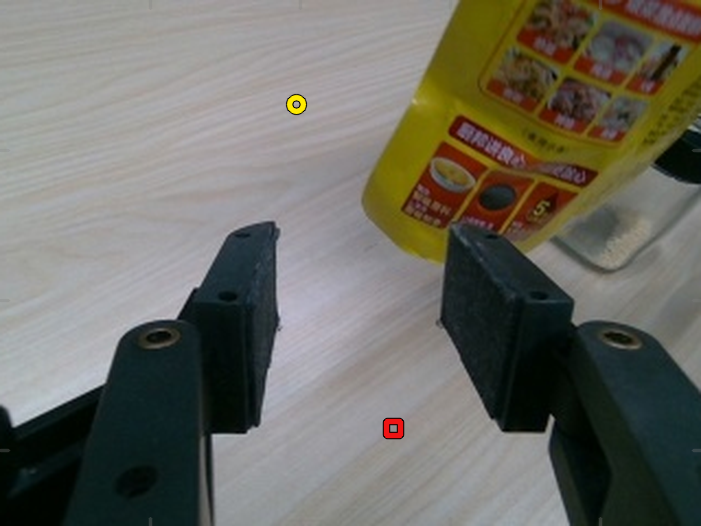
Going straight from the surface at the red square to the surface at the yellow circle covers 0.218 m.
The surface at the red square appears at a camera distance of 0.184 m.
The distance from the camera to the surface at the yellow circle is 0.312 m.
